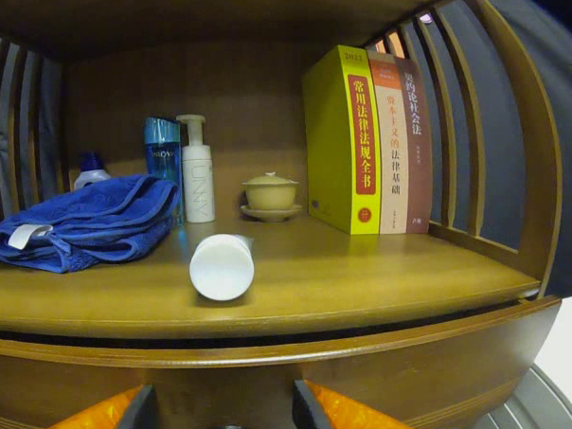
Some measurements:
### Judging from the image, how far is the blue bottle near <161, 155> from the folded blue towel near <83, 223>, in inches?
approximately 8.3 inches

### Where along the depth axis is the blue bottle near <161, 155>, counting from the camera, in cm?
approximately 41.9 centimetres

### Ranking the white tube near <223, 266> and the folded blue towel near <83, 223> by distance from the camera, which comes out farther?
the folded blue towel

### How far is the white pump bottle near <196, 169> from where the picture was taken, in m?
approximately 0.452 metres

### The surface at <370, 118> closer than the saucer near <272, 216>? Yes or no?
yes

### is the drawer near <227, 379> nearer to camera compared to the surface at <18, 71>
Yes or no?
yes

